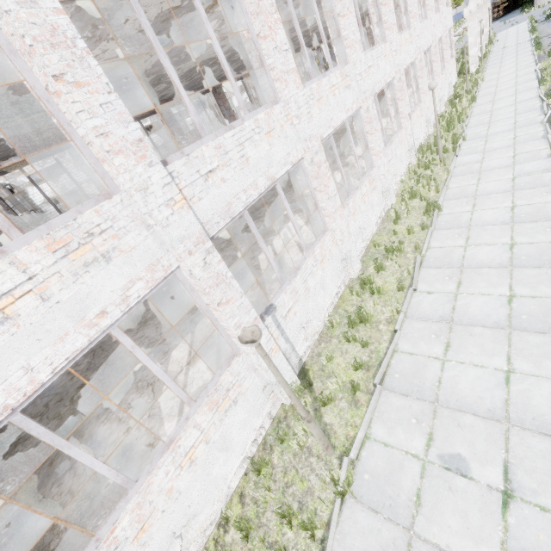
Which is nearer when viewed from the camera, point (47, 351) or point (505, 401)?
point (47, 351)

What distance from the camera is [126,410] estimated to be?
6.68 meters

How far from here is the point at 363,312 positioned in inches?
283

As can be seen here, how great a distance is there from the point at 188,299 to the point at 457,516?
878 centimetres

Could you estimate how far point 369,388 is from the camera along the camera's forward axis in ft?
19.1

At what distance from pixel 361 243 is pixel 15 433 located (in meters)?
12.0

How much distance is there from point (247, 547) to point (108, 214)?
5660 mm

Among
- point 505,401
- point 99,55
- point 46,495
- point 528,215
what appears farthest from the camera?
point 528,215

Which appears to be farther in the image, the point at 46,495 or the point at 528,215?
the point at 528,215

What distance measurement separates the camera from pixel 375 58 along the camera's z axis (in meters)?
10.4

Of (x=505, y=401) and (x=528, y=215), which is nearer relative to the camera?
(x=505, y=401)

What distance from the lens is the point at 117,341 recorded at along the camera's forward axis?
9805 mm

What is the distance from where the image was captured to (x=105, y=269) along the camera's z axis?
11.9ft

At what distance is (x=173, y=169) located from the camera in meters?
4.32

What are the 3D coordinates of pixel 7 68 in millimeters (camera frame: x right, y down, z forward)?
(-4810, -3714, 4941)

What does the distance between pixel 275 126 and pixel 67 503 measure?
8702mm

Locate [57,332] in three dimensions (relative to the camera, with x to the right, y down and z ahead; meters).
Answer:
(-2.57, 0.67, 3.24)

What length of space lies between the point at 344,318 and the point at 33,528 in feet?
25.6

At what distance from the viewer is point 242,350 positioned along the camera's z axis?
5.54 m

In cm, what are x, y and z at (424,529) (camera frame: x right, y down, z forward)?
(208, 356, 386)

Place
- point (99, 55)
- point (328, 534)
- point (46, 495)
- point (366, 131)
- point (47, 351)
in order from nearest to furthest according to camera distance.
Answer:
point (47, 351) < point (328, 534) < point (46, 495) < point (99, 55) < point (366, 131)

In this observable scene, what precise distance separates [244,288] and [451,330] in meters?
5.73

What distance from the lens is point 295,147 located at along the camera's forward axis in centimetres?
671
